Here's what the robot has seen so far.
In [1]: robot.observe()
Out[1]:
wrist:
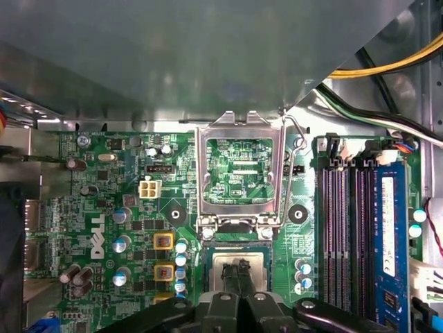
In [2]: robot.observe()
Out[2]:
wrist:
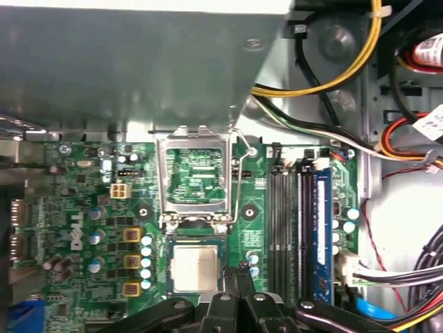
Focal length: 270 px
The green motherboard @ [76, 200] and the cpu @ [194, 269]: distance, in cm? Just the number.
9.7

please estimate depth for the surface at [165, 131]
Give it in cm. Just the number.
19.7

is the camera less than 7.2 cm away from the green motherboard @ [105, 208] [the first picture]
No.

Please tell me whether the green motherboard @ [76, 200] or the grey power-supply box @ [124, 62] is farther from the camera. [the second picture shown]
green motherboard

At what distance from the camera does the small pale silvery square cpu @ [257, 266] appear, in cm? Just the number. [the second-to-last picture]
16.2

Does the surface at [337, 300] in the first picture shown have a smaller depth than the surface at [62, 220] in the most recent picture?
Yes.

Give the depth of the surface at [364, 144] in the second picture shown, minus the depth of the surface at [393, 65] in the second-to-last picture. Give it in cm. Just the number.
5.7

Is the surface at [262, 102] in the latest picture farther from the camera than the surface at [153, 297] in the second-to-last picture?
Yes.

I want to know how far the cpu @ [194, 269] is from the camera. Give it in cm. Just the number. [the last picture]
18.9

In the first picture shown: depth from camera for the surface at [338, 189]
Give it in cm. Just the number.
16.8

